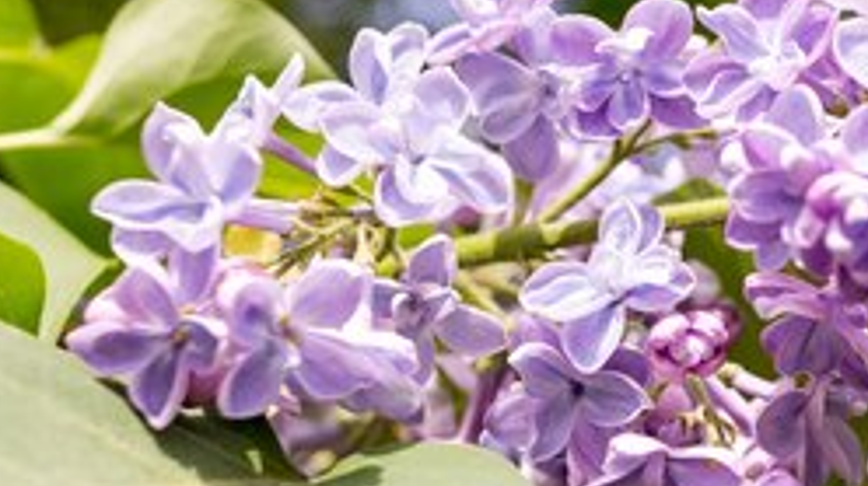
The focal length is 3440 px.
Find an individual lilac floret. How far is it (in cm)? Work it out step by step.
Location: (404, 134)
Endpoints: (323, 82), (502, 211)
Size in the image = √((502 - 323)² + (211 - 82)²) = 221 px
Physical size ≈ 2.0 cm
Depth = focal length × physical size / size in the image = 3440 × 2.0 / 221 = 31.1 cm
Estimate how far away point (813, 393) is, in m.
0.30
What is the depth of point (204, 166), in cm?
29.4
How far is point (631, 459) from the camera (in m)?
0.30
